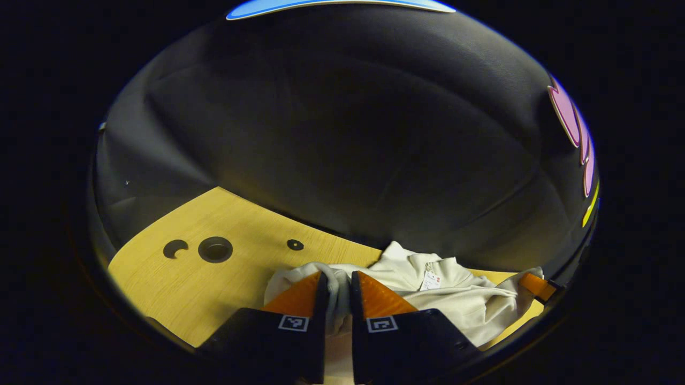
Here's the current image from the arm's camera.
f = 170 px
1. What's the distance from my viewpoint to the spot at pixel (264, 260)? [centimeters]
19.9 cm from the camera.
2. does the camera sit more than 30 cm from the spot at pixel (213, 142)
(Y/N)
N
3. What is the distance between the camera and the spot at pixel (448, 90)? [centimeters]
Estimated at 8.5 cm.
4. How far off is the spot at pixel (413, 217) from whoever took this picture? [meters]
It's 0.194 m away.
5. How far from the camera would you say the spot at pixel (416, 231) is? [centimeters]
21.2 cm or so.
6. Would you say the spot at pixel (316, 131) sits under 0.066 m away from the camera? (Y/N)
N
